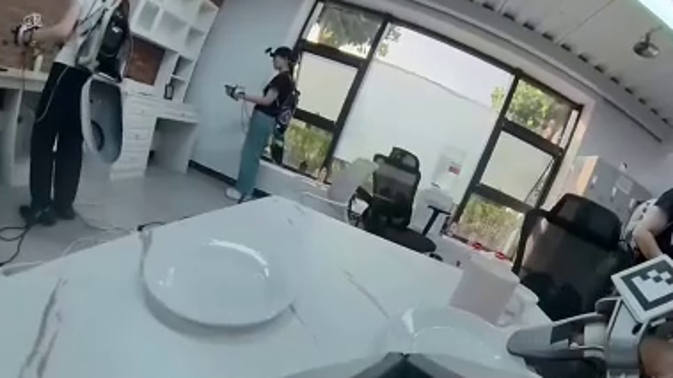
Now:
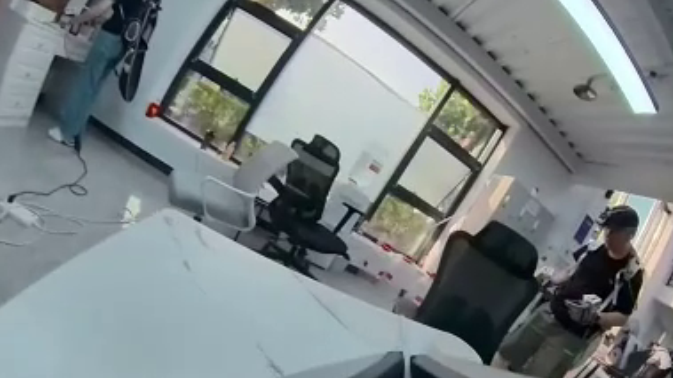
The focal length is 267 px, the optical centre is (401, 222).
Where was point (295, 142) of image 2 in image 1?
[376, 157]
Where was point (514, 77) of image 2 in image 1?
[575, 53]
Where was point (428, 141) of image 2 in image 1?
[504, 135]
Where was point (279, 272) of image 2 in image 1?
[359, 234]
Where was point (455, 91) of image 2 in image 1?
[522, 81]
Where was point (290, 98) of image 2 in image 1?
[366, 121]
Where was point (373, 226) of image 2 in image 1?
[463, 228]
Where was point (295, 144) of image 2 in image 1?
[377, 159]
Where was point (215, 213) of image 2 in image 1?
hidden
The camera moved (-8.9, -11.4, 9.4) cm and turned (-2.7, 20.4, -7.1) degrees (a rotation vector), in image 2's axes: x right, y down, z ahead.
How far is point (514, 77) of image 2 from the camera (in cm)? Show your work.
In image 1: (575, 53)
Lens distortion: too large to triangulate
Estimated depth ≈ 279.5 cm
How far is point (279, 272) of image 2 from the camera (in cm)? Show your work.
In image 1: (359, 234)
Lens distortion: too large to triangulate
Estimated depth ≈ 44.5 cm
